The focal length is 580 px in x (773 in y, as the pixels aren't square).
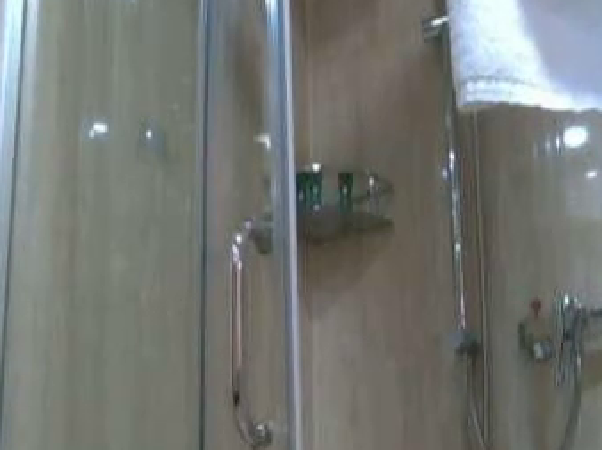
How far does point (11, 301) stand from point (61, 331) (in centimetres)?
8.1

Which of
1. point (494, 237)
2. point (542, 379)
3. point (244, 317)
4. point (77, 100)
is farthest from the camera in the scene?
point (494, 237)

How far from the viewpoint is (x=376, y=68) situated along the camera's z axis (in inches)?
58.86

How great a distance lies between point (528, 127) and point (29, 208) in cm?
98.5

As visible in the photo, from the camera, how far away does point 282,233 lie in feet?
1.84

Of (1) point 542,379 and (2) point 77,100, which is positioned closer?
(2) point 77,100

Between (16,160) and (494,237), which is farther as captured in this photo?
(494,237)

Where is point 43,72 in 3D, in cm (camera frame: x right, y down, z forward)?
(-38.2, -17.1, 84.1)

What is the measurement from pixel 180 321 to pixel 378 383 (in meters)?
0.84

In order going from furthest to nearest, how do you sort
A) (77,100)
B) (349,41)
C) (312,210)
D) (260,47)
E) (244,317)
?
(349,41), (312,210), (77,100), (260,47), (244,317)

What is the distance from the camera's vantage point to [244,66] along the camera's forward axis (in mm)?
614

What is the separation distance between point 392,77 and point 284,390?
1034 mm

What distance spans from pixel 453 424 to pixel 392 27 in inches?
28.70

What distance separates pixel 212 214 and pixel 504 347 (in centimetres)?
82.6

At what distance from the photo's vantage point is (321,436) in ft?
4.45

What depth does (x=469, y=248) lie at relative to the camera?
127.4 cm

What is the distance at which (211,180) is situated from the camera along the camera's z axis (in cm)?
58.6

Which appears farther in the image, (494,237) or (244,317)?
(494,237)

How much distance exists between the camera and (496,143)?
130.2 cm

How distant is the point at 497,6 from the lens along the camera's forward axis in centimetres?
56.4

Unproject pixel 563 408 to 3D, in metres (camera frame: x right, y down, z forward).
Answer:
(0.492, 0.262, 1.132)

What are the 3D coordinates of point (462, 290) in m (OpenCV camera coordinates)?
(0.334, 0.106, 1.257)

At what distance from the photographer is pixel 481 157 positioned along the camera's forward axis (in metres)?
1.31
